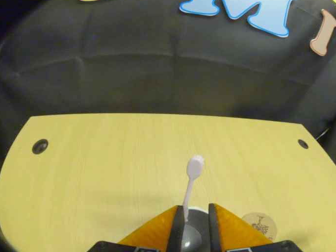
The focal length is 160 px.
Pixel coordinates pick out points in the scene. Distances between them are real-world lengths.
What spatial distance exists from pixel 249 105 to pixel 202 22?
42.9 cm

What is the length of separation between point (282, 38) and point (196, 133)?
563 mm

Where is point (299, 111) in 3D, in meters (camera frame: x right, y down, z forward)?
(0.694, -0.116, 0.624)

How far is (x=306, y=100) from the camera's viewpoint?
1.910 feet

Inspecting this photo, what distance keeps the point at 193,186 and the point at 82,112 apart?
1.771ft

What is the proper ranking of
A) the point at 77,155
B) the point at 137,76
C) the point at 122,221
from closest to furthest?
the point at 122,221 < the point at 77,155 < the point at 137,76

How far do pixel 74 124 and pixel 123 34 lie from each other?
36.5 centimetres

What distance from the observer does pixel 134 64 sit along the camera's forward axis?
1.619ft

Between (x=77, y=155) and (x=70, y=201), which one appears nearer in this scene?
(x=70, y=201)

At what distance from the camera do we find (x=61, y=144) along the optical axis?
0.374 metres

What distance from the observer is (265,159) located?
374mm

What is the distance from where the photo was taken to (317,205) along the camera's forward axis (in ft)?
0.722

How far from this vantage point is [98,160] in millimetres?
342

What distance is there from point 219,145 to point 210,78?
0.287 m

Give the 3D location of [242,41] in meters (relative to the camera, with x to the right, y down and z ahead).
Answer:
(0.247, -0.359, 0.444)

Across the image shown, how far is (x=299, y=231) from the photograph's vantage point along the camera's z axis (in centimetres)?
17.5

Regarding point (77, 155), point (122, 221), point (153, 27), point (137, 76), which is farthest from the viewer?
point (137, 76)

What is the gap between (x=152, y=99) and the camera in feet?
1.872

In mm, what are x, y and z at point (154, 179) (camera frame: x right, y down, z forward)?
(-31, 126, 311)

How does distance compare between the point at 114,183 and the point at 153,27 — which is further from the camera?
the point at 153,27

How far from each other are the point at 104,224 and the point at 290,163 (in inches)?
20.60

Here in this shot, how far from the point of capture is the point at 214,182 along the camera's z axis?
0.311 metres

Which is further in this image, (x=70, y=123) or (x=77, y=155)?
(x=70, y=123)
